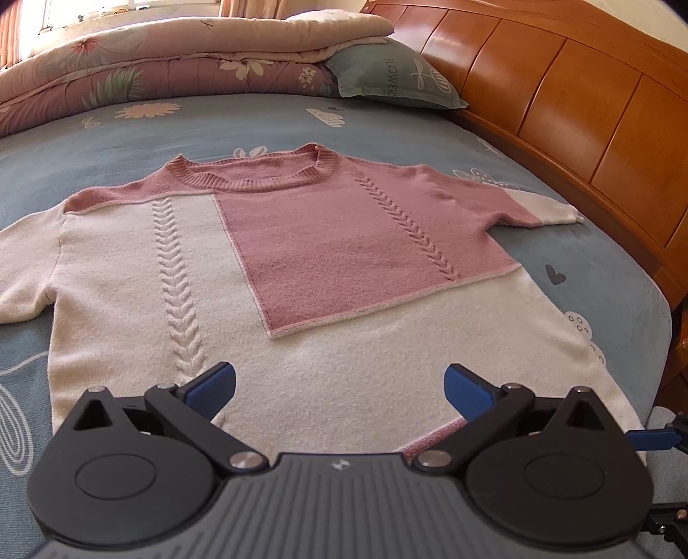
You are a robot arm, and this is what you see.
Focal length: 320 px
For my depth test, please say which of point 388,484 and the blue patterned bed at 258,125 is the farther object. blue patterned bed at 258,125
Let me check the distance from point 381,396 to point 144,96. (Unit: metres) 0.845
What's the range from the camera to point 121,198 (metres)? 0.272
